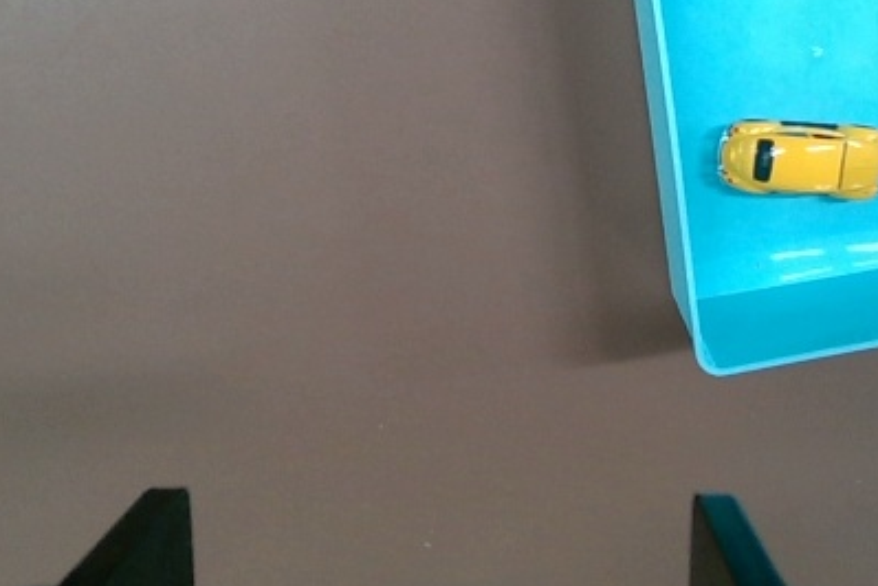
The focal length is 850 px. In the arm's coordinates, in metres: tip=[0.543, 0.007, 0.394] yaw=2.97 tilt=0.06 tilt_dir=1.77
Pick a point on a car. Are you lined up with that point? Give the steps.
Car: at (804, 161)
Where the gripper would land: (471, 189)
Error right in the picture ~ 0.210 m
Error up in the picture ~ 0.019 m
Picture right, in the arm's axes = (cos(yaw), sin(yaw)) = (cos(2.97), sin(2.97)) = (-0.985, 0.171)
Picture up, in the arm's axes = (-sin(yaw), cos(yaw)) = (-0.171, -0.985)
Move = error right * picture right + error up * picture up = 0.210 * (-0.985, 0.171) + 0.019 * (-0.171, -0.985) = (-0.210, 0.017) m
Target = tip + move = (0.543, 0.007) + (-0.210, 0.017) = (0.333, 0.024) m
Distance to move = sqrt((-0.210)**2 + 0.017**2) = 0.211 m
Lined up (within 0.02 m)? 0.211 >= 0.02, so no
